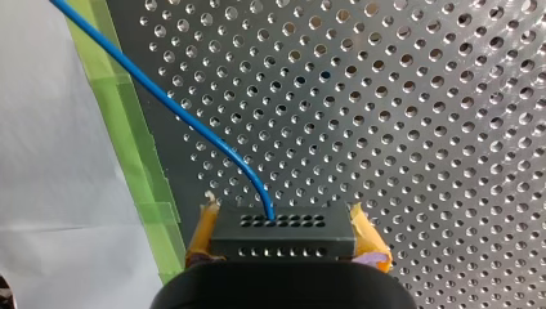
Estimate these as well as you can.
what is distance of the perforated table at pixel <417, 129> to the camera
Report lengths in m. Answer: 0.309m
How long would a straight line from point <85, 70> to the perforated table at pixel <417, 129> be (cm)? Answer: 28.1cm
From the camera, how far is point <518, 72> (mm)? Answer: 278mm
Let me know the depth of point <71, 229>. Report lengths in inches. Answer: 17.3in
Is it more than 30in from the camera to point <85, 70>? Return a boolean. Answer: false
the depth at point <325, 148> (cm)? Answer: 32.9cm
